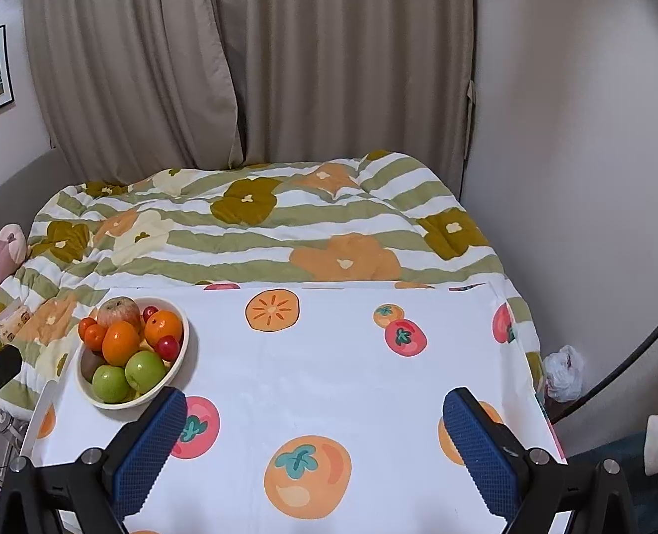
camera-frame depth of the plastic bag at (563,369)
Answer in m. About 0.615 meters from the camera.
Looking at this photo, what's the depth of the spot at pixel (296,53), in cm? It's roughly 105.1 centimeters from the lens.
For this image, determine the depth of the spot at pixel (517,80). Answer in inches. Maybe 31.1 inches.
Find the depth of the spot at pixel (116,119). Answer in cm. Maybe 114.6 centimeters.
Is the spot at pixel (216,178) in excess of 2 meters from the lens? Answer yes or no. No.
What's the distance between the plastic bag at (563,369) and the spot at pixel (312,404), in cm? I'd say 73.1 centimeters.
